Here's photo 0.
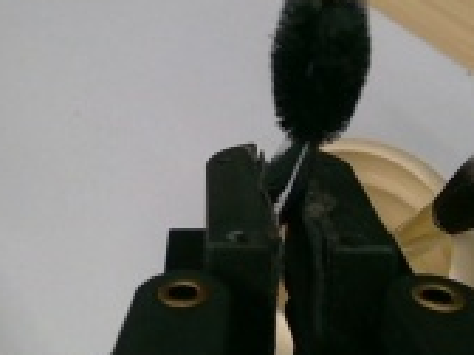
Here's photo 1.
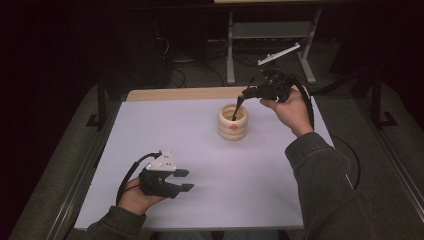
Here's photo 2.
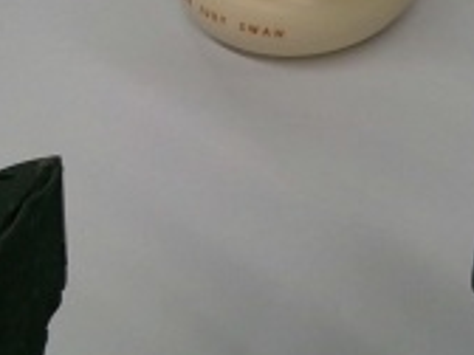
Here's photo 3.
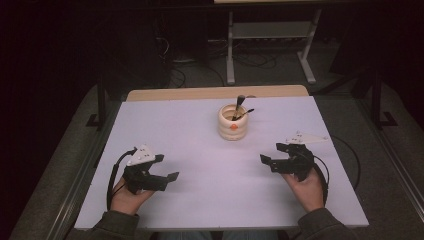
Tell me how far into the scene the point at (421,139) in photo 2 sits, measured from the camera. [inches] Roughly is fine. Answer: 8 inches
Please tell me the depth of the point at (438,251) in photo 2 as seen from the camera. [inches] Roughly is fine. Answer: 7 inches
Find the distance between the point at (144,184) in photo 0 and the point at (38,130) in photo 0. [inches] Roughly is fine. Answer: 4 inches
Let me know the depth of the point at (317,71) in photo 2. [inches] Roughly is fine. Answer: 9 inches
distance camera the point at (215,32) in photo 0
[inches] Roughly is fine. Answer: 17 inches
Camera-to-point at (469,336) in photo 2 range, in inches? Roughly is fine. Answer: 7 inches
